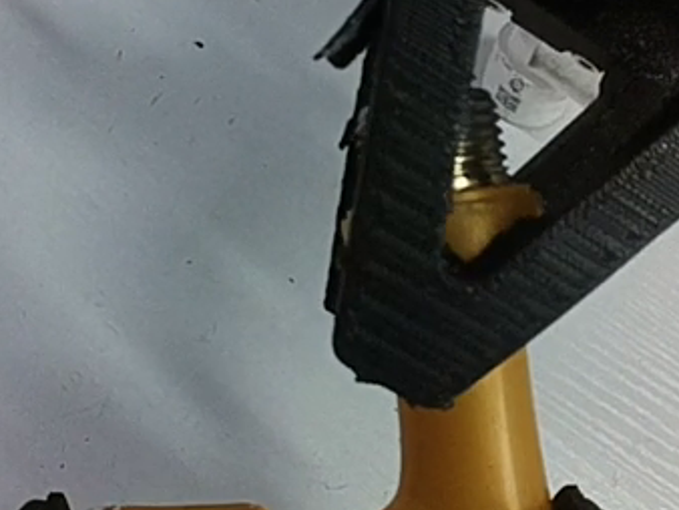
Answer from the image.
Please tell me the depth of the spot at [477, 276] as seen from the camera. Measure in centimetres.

Approximately 7.6 centimetres

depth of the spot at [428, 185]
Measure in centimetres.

Approximately 7.2 centimetres

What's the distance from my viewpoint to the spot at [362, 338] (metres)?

Approximately 0.078 metres

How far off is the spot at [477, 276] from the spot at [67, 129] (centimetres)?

Approximately 23.6 centimetres

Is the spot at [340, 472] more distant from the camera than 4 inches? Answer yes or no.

Yes

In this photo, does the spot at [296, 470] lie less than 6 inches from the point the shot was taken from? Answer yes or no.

No

